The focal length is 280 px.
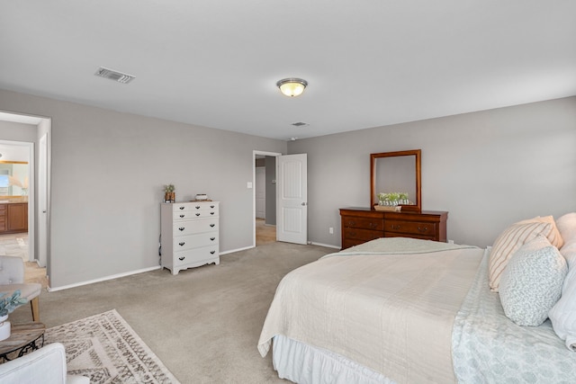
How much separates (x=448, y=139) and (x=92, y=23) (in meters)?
4.62

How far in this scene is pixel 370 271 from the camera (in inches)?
77.5

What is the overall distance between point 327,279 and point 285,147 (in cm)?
509

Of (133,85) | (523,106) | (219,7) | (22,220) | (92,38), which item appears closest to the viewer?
(219,7)

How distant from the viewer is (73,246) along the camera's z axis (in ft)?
11.9

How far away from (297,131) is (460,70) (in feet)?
10.6

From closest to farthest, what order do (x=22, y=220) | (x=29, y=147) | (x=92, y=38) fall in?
(x=92, y=38) < (x=29, y=147) < (x=22, y=220)

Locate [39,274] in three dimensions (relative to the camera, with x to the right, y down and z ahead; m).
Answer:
(-3.66, 1.22, 4.08)

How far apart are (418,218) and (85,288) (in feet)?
15.4

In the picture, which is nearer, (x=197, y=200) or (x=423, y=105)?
(x=423, y=105)

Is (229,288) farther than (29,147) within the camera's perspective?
No

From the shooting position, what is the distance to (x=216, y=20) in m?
1.88

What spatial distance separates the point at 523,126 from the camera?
12.4 feet

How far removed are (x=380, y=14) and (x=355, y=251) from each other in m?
1.82

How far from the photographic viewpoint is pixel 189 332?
247 centimetres

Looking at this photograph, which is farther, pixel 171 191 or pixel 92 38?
pixel 171 191

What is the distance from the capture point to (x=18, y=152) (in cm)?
754

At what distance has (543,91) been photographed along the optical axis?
10.8 feet

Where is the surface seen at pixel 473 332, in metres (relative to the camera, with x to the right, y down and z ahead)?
(0.82, 0.62, 1.22)

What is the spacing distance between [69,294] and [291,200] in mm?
4100

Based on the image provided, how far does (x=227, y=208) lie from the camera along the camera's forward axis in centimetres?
540

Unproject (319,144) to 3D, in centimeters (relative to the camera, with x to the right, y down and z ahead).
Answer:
(69, -103, 600)

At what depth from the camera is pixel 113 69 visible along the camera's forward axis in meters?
2.62
